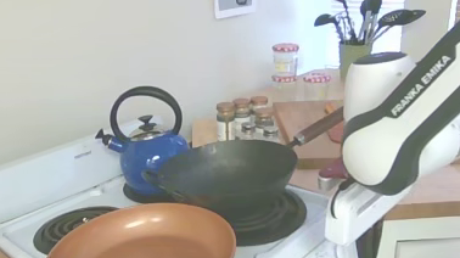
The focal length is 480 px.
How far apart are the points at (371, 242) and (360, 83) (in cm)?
26.9
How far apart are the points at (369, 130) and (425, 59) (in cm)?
9.6
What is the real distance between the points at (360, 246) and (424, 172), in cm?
25.9
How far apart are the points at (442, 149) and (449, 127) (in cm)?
2.7
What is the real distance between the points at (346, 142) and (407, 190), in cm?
27.5
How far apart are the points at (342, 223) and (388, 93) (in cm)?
18.5
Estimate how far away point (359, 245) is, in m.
0.756
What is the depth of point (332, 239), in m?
0.676
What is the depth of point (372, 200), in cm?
69.6
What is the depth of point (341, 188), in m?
0.649
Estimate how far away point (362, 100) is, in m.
0.623
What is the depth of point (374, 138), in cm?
51.9
